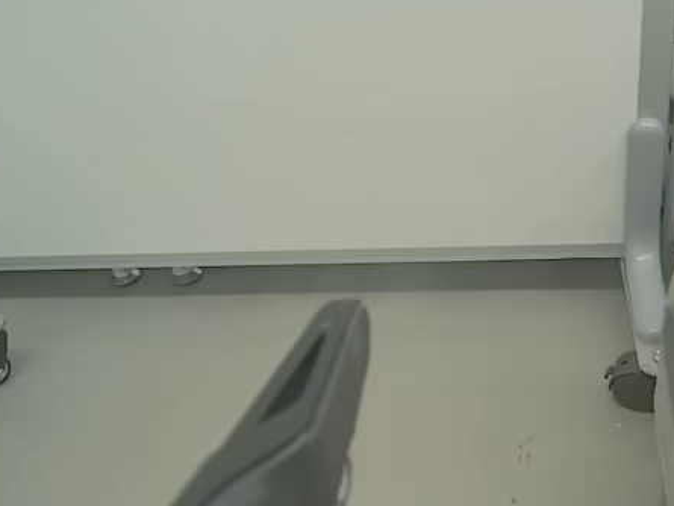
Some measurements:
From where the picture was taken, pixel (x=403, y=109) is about 79.3 cm away.
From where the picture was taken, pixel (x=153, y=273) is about 109.1 cm away.
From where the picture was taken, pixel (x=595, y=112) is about 74.4 cm away.
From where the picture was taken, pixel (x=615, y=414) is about 71.4 cm away.
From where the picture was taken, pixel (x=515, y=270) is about 93.7 cm away.
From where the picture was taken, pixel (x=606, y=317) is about 82.9 cm away.
